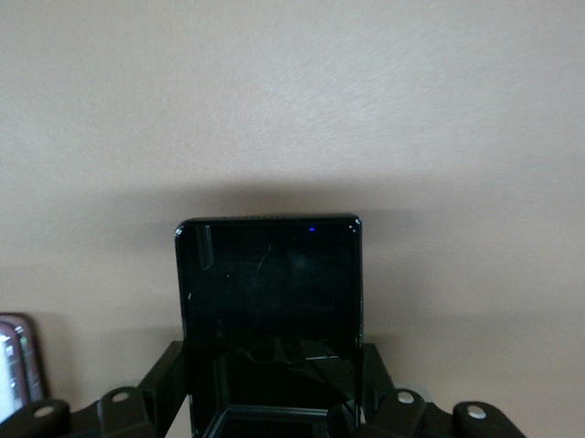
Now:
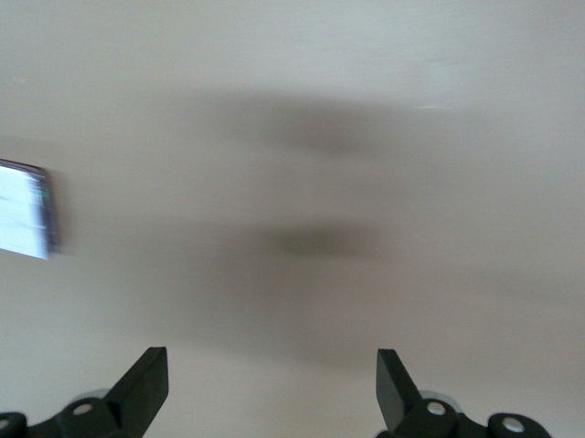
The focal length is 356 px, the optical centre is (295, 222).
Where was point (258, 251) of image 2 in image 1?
[455, 394]
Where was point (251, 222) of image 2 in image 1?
[439, 343]
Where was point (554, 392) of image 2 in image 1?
out of view
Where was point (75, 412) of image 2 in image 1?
on the gripper
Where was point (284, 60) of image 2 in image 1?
[481, 40]
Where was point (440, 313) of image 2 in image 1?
out of view
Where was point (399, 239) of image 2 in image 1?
out of view
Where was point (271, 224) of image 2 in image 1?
[476, 339]
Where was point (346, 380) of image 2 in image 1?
out of view
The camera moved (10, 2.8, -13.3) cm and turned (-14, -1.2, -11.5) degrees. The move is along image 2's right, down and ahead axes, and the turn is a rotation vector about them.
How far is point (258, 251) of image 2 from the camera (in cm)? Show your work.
Match in image 1: (455, 394)
Lens distortion: small
With the camera's turn undone = (455, 394) rotated by (14, 1.2, 11.5) degrees = (423, 324)
Disparity in x = 423 − 258 = 165 px
Pixels from centre = 423 − 295 = 128 px
Depth = (focal length × move right − pixels from centre × move ahead) ÷ disparity = (356 × 10 − 128 × (-13.3)) ÷ 165 = (3560 − (-1702.4)) ÷ 165 = 5262.4 ÷ 165 = 31.9 cm
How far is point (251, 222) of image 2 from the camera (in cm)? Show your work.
Match in image 1: (439, 343)
Lens distortion: small
With the camera's turn undone = (439, 343) rotated by (14, 1.2, 11.5) degrees = (422, 278)
Disparity in x = 422 − 251 = 171 px
Pixels from centre = 422 − 295 = 127 px
Depth = (focal length × move right − pixels from centre × move ahead) ÷ disparity = (356 × 10 − 127 × (-13.3)) ÷ 171 = (3560 − (-1689.1)) ÷ 171 = 5249.1 ÷ 171 = 30.7 cm
